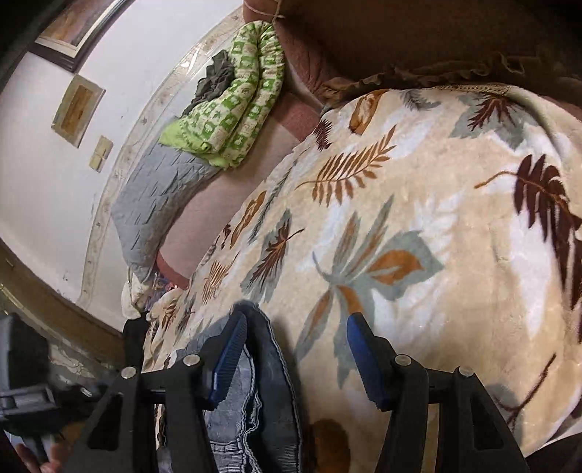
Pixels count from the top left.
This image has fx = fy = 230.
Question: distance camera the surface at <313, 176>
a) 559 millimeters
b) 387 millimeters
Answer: b

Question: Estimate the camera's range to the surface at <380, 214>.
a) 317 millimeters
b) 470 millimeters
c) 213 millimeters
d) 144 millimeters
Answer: c

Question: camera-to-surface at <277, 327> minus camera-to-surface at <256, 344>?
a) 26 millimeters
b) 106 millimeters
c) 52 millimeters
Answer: c

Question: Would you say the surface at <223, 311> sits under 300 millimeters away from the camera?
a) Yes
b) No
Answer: b

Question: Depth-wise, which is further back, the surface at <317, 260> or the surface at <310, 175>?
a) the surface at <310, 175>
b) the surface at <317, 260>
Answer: a

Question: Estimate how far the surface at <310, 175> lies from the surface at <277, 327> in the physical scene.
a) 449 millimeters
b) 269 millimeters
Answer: b

